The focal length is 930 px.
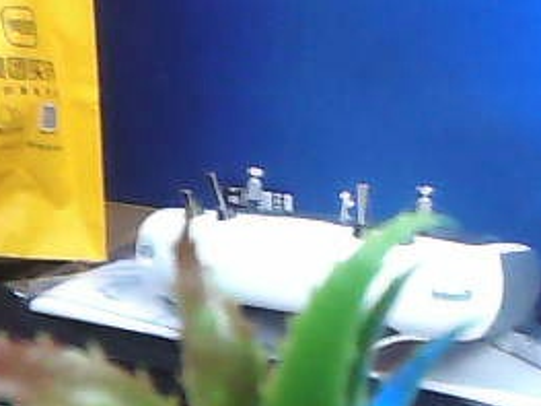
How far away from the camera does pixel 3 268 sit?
54.0cm

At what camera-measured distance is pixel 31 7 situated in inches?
19.55

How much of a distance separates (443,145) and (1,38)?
24.0 cm

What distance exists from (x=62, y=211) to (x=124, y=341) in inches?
5.70

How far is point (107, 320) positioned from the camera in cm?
41.5

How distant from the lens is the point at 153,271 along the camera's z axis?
449 millimetres

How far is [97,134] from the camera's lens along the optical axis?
51.8 cm

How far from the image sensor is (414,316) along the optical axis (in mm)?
385

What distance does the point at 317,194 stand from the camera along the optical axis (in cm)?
59.0

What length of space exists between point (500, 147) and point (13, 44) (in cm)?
26.3

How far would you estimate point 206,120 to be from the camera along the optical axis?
1.970ft

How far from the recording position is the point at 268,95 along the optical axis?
1.894ft

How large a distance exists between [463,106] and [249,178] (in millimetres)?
146

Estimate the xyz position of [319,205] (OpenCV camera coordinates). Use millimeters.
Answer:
(31, 1, 592)

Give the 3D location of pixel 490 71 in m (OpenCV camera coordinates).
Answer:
(0.122, -0.073, 0.517)

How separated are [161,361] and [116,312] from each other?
4.6cm

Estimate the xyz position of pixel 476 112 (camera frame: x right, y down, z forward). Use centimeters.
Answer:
(11.7, -5.2, 53.0)
